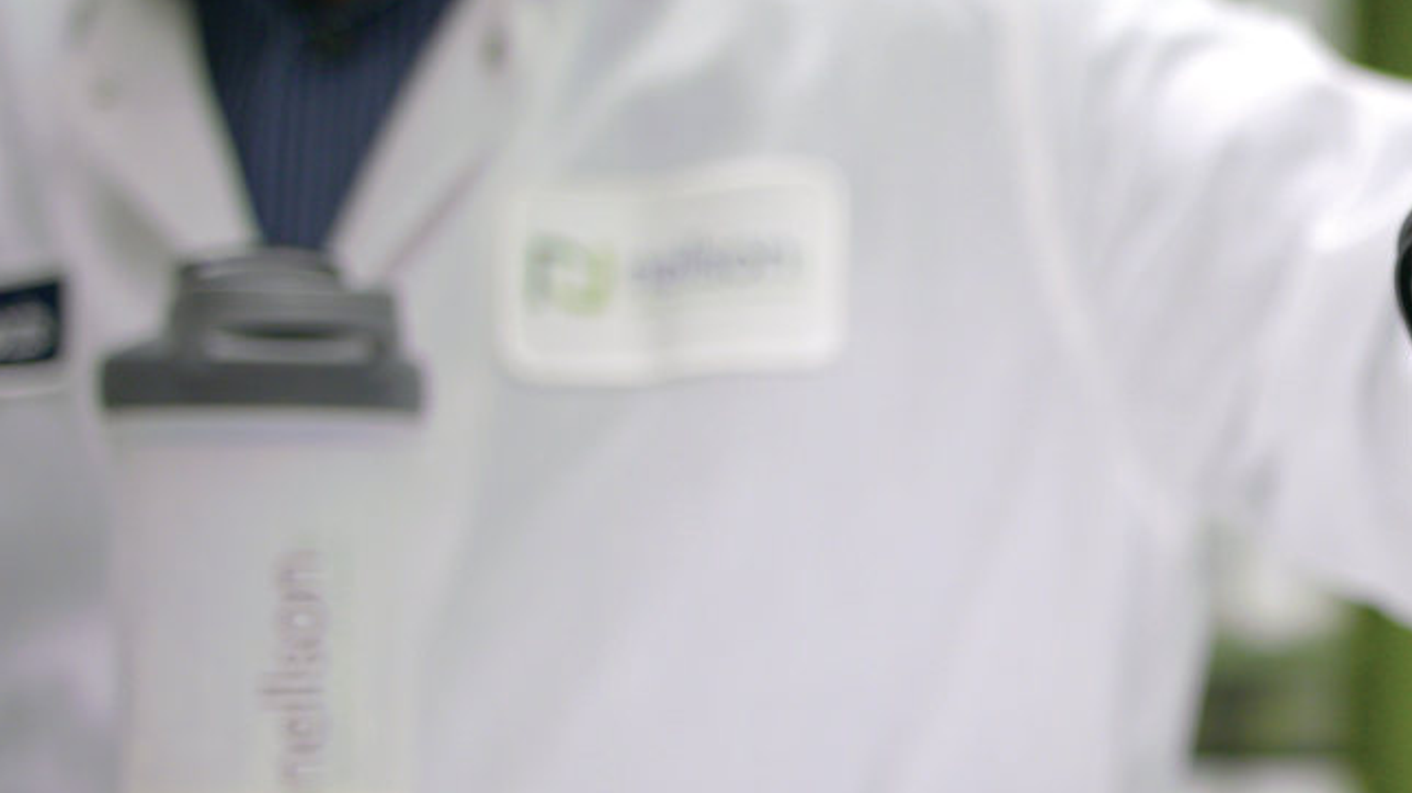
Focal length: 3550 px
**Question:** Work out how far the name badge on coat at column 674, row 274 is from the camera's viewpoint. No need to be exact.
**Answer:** 1.21 meters

